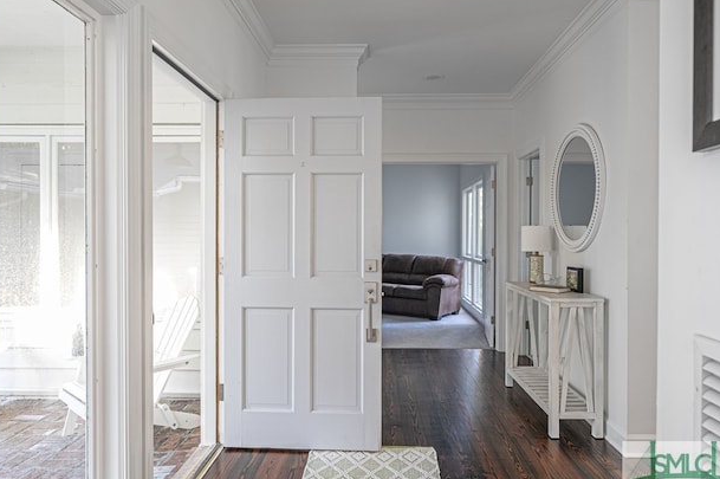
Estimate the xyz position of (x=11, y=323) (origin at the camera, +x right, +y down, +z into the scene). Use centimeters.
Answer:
(-101, 24, 150)

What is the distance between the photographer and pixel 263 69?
381 centimetres

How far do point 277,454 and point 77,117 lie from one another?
2.02 meters

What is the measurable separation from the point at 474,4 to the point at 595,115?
1.04 m

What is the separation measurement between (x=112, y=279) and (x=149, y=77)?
77 cm

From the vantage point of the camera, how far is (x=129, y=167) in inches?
71.1

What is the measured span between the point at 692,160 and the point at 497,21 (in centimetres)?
240

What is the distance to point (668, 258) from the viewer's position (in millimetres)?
1407

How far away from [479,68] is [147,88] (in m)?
3.15

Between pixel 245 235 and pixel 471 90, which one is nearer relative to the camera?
pixel 245 235

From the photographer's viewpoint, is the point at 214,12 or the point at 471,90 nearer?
the point at 214,12

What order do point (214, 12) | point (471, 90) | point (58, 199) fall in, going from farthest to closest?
point (471, 90) → point (214, 12) → point (58, 199)

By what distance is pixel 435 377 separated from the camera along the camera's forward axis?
438cm

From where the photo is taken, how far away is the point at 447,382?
425 centimetres

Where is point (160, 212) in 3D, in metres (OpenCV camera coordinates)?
(-1.48, -0.20, 3.80)

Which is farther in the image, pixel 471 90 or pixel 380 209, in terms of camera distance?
pixel 471 90

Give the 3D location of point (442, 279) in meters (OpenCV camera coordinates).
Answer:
(1.21, 0.59, 7.50)

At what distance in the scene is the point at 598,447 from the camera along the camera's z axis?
2.94m

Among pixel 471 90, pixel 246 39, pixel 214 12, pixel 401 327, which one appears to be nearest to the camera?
pixel 214 12

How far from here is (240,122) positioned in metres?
2.89

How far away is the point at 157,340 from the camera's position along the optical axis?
367 cm

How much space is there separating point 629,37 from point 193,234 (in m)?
3.09

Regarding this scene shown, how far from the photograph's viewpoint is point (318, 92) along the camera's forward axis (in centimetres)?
395
